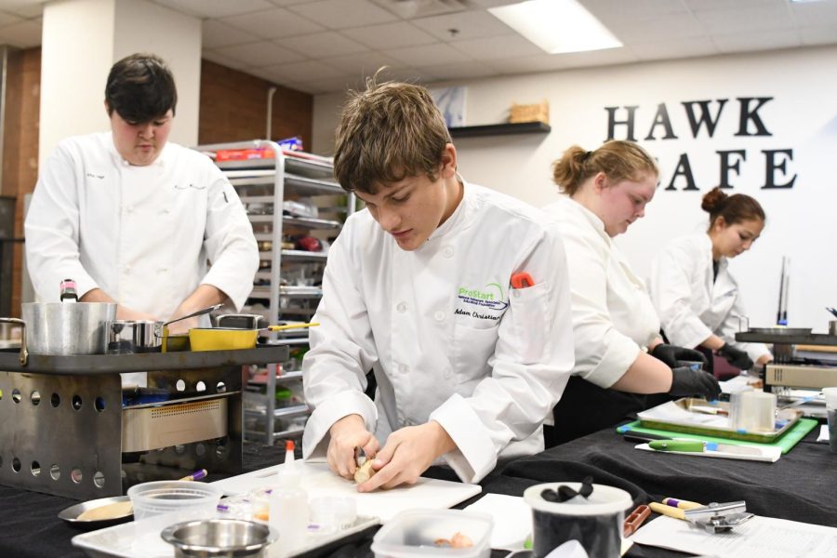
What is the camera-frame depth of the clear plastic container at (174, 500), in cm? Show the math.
Edge pixels: (131, 502), (222, 494)
Actual size across the line of sight ≈ 12.6 cm
Size in the image = √((222 − 131)² + (502 − 494)²) = 91 px
Focal length ≈ 800 px
Depth = focal length × actual size / size in the image = 800 × 12.6 / 91 = 110.8 cm
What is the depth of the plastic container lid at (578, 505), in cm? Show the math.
Edge pixels: (523, 499), (631, 499)
Actual size across the line of sight ≈ 12.8 cm
Size in the image = 631 − 523 = 108 px
Depth = focal length × actual size / size in the image = 800 × 12.8 / 108 = 94.8 cm
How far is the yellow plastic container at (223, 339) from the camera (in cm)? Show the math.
Edge pixels: (189, 339), (257, 339)
Actual size across the line of sight ≈ 13.2 cm
Size in the image = 257 − 189 = 68 px
Depth = focal length × actual size / size in the image = 800 × 13.2 / 68 = 155.3 cm
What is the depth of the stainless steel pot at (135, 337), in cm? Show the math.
Edge pixels: (109, 337), (163, 336)
Actual size across the line of sight ≈ 9.6 cm
Size in the image = √((163 − 109)² + (337 − 336)²) = 54 px
Depth = focal length × actual size / size in the image = 800 × 9.6 / 54 = 142.2 cm
